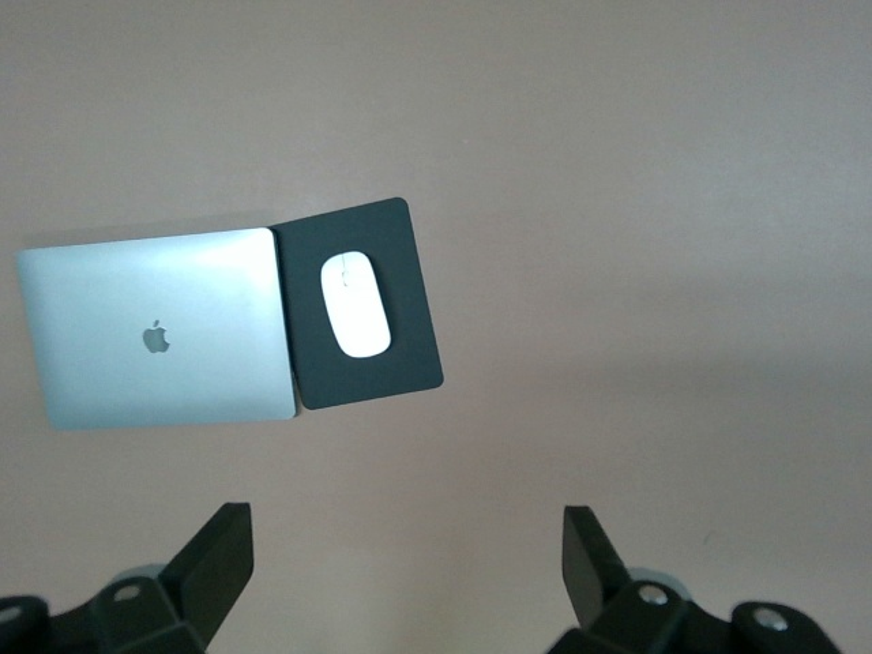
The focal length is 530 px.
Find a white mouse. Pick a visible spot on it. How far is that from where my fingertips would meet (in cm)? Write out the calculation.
Where the fingertips would meet: pixel (407, 532), depth ≈ 16.4 cm
White mouse: pixel (349, 285), depth ≈ 55.4 cm
Forward = object depth - fingertip depth = 55.4 - 16.4 = 39.0 cm
Right of the fingertips ≈ -8.5 cm
Down from the fingertips ≈ -11.2 cm
Distance = √(forward² + right² + down²) = √(39.0² + (-8.5)² + (-11.2)²) = 41.5 cm
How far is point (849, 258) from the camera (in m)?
0.529
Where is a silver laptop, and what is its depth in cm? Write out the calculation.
Position in the image: (156, 330)
Edges: (147, 238), (165, 424)
Size in pixels = √((165 - 147)² + (424 - 238)²) = 187 px
Actual size ≈ 21.0 cm
Distance from the camera = focal length · actual size / size in pixels = 530 · 21.0 / 187 = 59.5 cm
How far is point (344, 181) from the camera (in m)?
0.555
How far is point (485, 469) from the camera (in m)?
0.593
